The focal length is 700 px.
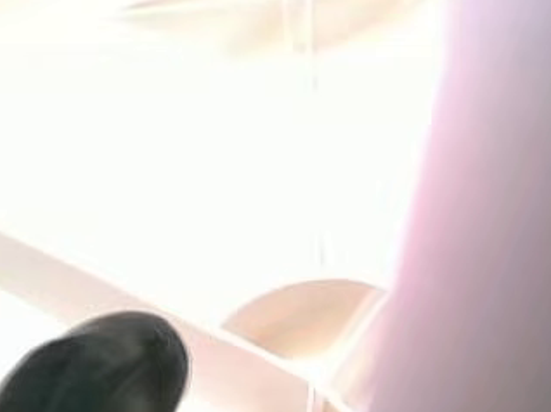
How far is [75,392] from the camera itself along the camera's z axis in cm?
7.0

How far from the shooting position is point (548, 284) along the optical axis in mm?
53

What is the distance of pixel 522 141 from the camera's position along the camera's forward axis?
5.1 centimetres

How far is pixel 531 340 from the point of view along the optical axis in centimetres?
5.7

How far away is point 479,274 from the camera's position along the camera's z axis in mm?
55
